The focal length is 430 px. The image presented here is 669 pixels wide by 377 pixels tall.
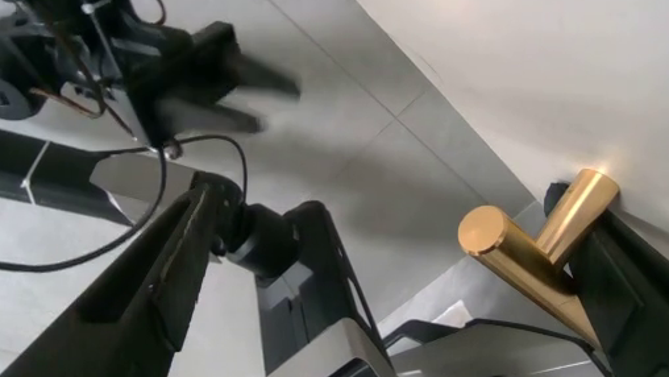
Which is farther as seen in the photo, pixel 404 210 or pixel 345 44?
pixel 404 210

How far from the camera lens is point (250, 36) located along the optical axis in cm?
57.0

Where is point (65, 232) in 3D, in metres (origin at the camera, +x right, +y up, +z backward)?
(-0.424, -0.070, -0.685)

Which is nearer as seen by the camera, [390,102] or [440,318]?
[390,102]

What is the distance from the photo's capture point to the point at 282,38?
1.891 ft

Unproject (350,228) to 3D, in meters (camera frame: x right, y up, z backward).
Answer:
(0.032, -0.077, -0.811)

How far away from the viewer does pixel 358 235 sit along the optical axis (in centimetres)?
82.4

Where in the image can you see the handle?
[524,262]

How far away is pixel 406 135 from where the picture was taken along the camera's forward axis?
69.8 centimetres

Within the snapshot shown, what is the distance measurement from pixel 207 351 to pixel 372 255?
40.1 centimetres

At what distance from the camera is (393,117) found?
674mm

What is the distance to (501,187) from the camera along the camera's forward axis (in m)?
0.798

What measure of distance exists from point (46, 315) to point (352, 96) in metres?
0.662

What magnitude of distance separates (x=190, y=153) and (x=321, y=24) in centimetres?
27.6

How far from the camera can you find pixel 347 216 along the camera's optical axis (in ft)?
2.597

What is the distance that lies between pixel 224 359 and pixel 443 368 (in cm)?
52.4

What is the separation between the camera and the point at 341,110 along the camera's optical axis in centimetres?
65.5
